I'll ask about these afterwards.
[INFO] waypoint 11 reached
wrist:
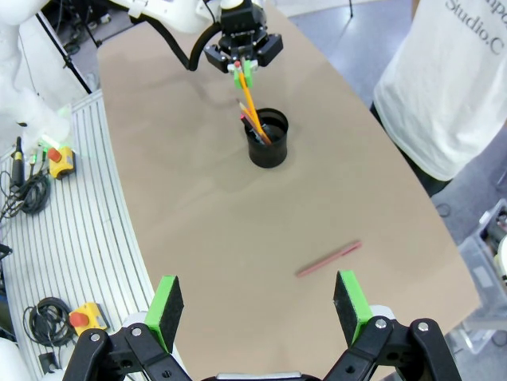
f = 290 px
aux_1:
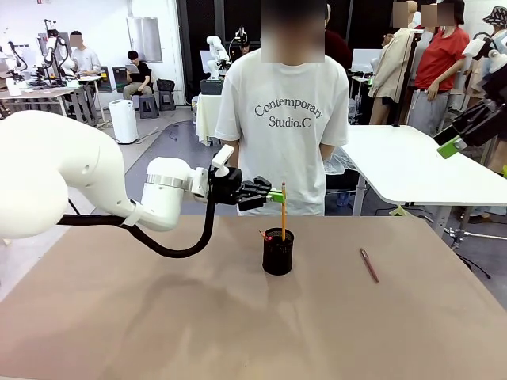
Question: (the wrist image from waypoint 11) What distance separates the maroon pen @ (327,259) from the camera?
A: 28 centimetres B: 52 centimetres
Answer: B

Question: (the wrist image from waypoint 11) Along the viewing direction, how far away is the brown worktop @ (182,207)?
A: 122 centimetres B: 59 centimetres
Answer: B

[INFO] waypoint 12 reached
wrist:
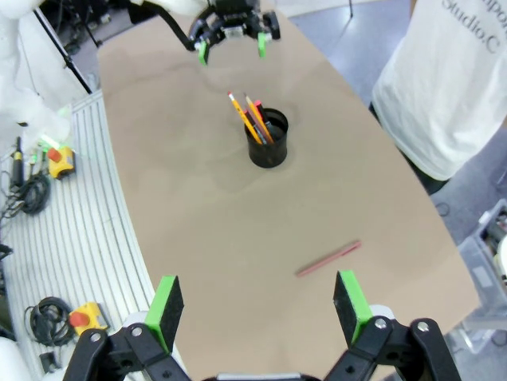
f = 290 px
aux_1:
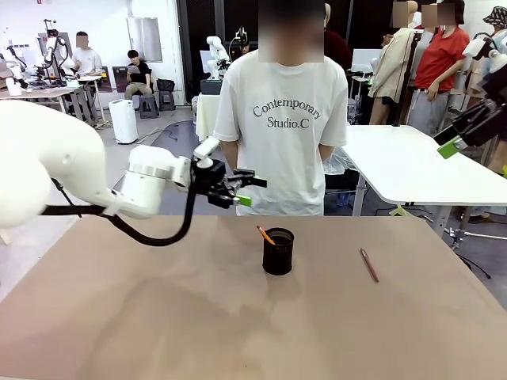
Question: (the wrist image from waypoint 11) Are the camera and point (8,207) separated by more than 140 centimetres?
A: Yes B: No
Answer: B

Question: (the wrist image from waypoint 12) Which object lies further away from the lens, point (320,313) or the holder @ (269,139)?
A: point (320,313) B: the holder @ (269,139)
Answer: B

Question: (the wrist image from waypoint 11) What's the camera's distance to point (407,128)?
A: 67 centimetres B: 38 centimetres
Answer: A

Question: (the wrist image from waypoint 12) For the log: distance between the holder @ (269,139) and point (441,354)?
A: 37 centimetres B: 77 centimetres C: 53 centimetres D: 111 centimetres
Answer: C

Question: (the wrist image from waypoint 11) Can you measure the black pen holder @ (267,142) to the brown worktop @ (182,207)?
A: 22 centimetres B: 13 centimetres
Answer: A

